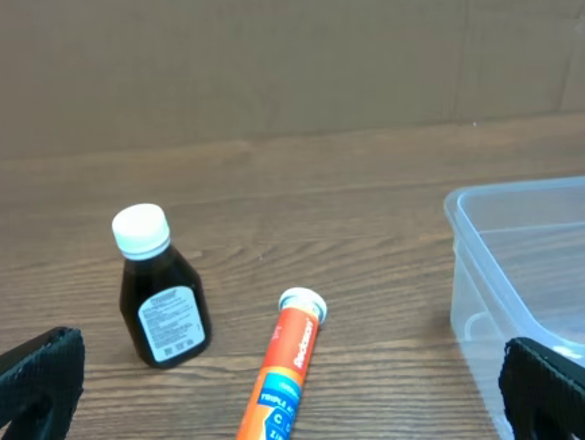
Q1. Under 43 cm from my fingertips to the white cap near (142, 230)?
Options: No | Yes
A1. Yes

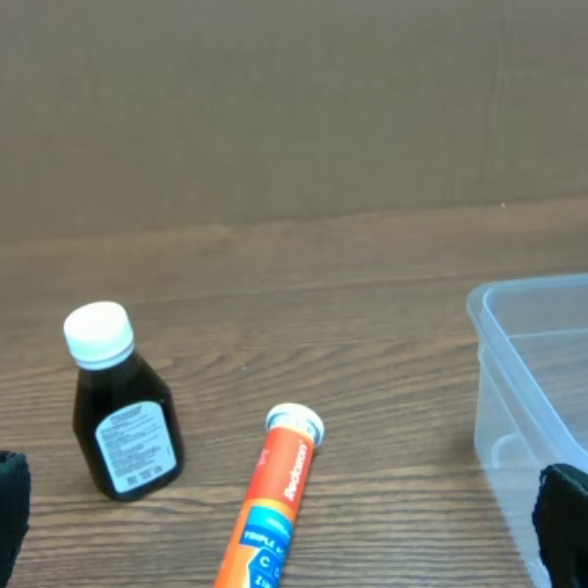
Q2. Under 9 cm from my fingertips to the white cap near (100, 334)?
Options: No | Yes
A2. No

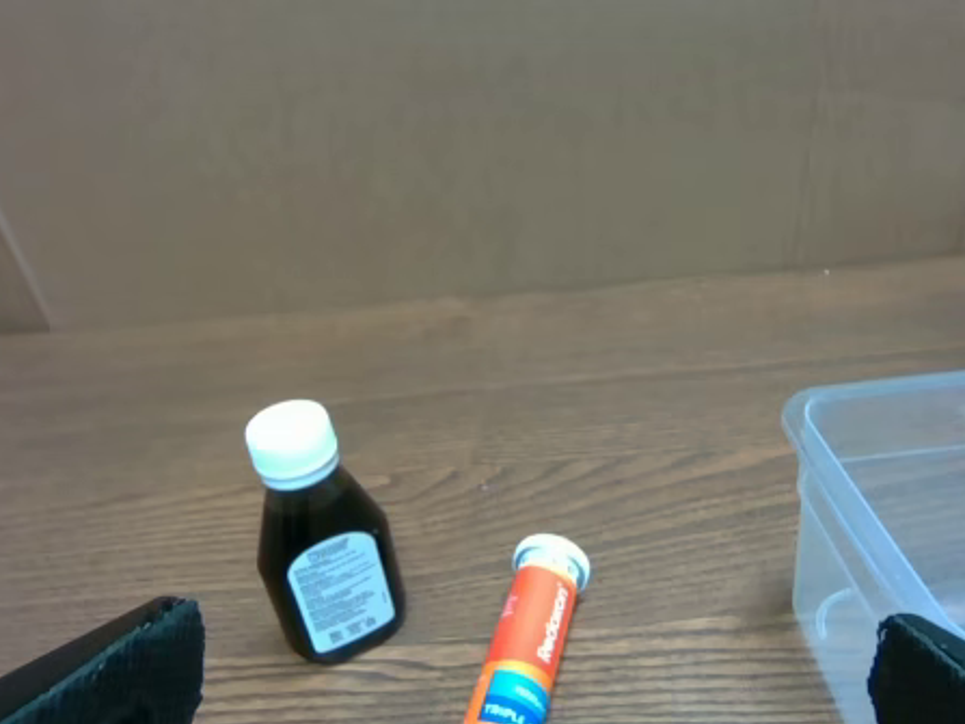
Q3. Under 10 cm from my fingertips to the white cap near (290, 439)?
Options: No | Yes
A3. No

